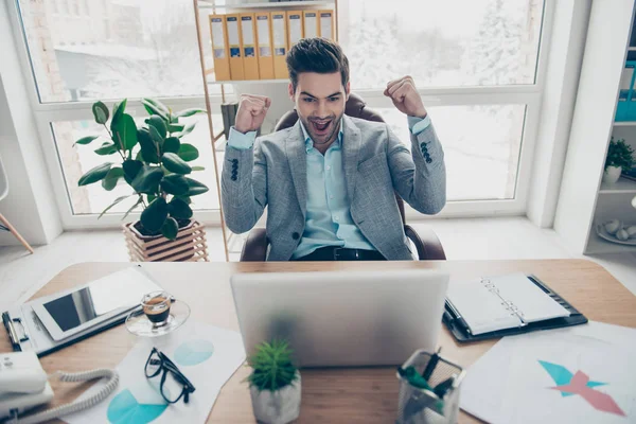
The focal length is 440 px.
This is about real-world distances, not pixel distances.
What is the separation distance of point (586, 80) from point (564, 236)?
3.28 feet

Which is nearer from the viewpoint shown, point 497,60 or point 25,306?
point 25,306

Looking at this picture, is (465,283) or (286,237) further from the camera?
(286,237)

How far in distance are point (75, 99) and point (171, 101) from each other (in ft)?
2.28

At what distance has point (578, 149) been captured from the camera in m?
2.78

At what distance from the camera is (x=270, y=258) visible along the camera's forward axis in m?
1.56

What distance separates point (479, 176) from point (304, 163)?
87.7 inches

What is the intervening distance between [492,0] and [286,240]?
234cm

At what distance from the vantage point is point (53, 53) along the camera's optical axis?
3027 mm

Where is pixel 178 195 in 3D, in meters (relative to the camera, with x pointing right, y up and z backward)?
(-0.67, 0.08, -2.12)

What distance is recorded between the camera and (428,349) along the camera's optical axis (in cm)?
82

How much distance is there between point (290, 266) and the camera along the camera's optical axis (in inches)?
47.7

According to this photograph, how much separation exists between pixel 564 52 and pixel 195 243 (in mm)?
2505

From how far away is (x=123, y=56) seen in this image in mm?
3016

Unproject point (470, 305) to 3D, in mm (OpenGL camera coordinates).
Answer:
(349, -215, -1012)

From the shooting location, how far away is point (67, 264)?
2850mm

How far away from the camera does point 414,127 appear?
1386 millimetres

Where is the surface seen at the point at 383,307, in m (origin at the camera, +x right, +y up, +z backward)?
(0.12, -0.17, -0.78)

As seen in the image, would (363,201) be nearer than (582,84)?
Yes

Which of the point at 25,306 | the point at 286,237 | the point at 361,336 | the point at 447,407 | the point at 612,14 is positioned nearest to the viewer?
the point at 447,407

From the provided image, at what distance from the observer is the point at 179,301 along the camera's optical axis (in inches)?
43.0

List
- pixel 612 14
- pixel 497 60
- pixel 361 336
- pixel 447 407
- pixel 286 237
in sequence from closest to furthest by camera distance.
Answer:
pixel 447 407 < pixel 361 336 < pixel 286 237 < pixel 612 14 < pixel 497 60

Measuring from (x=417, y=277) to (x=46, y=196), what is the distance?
3.22 m
